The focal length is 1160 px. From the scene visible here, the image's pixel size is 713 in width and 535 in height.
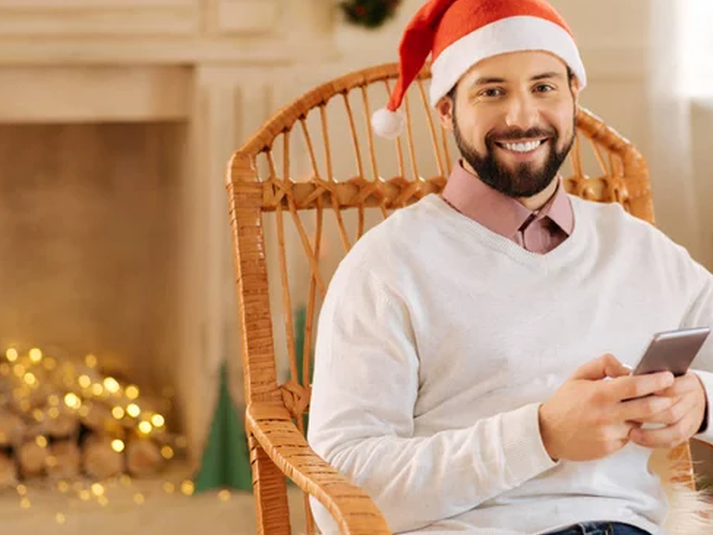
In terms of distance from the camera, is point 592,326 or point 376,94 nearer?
point 592,326

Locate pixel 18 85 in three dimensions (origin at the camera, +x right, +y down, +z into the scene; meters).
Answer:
(-0.72, -0.39, 2.49)

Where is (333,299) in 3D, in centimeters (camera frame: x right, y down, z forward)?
(-3, 4, 131)

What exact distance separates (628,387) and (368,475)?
0.28 metres

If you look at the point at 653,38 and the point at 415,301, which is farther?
the point at 653,38

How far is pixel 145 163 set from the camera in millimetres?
2923

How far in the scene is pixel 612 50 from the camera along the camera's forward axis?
8.59 feet

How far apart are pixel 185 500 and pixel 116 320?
0.67 meters

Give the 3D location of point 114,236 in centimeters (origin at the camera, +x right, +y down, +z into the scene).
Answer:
(-61, -8, 295)

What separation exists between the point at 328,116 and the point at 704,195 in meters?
0.91

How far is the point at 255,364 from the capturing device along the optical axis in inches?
57.8

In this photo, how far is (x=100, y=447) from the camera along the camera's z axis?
258 cm

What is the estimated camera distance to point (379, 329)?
1255mm

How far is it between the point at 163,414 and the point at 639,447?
1.69m

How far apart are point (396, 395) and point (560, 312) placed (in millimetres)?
225

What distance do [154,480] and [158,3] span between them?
1.03 meters

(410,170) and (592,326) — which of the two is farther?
(410,170)

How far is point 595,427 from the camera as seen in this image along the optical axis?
1091 millimetres

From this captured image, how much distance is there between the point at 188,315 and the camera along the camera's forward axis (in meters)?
2.75

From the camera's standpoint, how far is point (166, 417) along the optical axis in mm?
2845

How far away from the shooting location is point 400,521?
1176mm

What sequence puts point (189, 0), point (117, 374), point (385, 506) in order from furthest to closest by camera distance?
point (117, 374), point (189, 0), point (385, 506)

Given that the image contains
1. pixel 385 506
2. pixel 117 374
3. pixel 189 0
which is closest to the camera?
pixel 385 506
